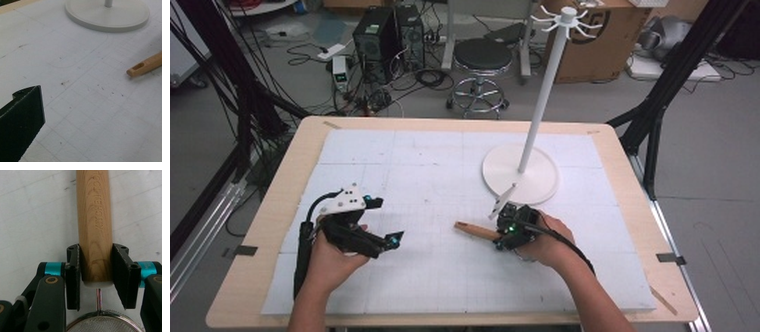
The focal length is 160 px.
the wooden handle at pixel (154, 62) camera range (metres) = 0.26
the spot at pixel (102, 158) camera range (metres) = 0.17
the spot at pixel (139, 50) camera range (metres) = 0.31
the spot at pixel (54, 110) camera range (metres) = 0.22
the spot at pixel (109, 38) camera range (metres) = 0.34
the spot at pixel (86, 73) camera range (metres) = 0.27
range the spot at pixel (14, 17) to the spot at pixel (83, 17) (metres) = 0.15
